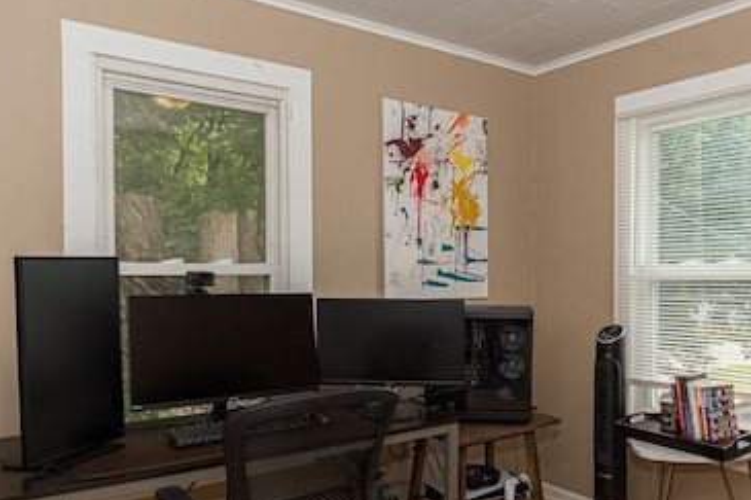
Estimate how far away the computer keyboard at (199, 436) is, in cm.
225.8
